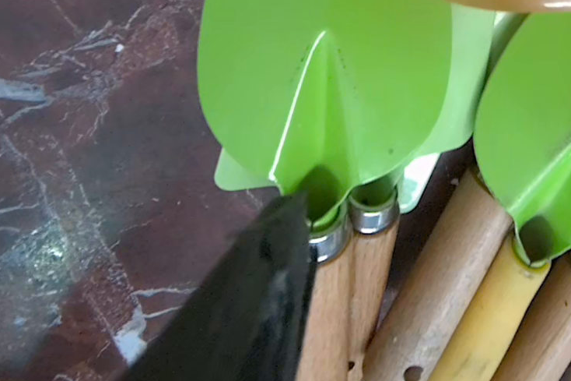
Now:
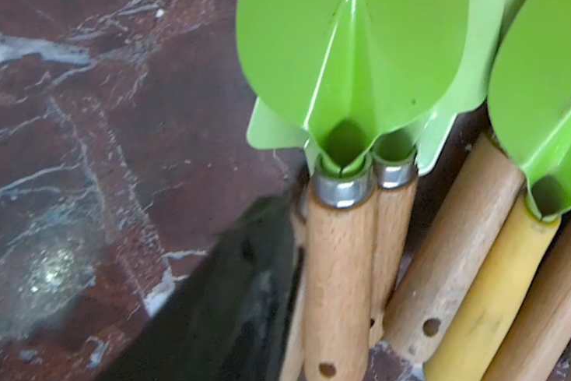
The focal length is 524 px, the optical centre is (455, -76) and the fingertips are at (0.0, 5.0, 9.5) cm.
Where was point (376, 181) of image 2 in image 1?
[352, 227]
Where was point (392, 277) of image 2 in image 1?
[372, 320]
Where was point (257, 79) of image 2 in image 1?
[221, 129]
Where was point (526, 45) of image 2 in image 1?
[514, 88]
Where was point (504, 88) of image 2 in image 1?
[490, 130]
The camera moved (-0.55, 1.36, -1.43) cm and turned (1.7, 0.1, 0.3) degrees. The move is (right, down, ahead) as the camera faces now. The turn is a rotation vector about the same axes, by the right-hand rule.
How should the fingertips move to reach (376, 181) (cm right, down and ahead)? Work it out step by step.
Match in image 1: (352, 227)
Lens distortion: small
Corrected for the turn = (352, 227) rotated by (-1.7, -0.1, -0.3) degrees = (351, 249)
Disparity in y = 249 - 181 = 68 px
Pixels from centre = 249 - (-76) = 325 px
Depth = (focal length × move down - pixels from centre × move ahead) / disparity = (524 × 1.36 - 325 × (-1.43)) / 68 = (712.64 - (-464.75)) / 68 = 1177.39 / 68 = 17.3 cm
Right of the camera ≈ -2.6 cm
Down from the camera ≈ 8.0 cm
From the fingertips = (right, down, depth) - fingertips = (-2.6, 8.0, 17.3) - (0.0, 5.0, 9.5) = (-2.6, 3.0, 7.8) cm
If I closed now, would that point be between the fingertips? no
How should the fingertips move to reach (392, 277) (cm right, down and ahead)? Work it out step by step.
Match in image 1: (372, 320)
Lens distortion: small
Corrected for the turn = (372, 320) rotated by (-1.7, -0.1, -0.3) degrees = (371, 346)
Disparity in y = 346 - 277 = 69 px
Pixels from centre = 346 - (-76) = 422 px
Depth = (focal length × move down - pixels from centre × move ahead) / disparity = (524 × 1.36 - 422 × (-1.43)) / 69 = (712.64 - (-603.46)) / 69 = 1316.1 / 69 = 19.1 cm
Right of the camera ≈ -2.3 cm
Down from the camera ≈ 12.1 cm
From the fingertips = (right, down, depth) - fingertips = (-2.3, 12.1, 19.1) - (0.0, 5.0, 9.5) = (-2.3, 7.1, 9.6) cm
If I closed now, would that point be between the fingertips? no
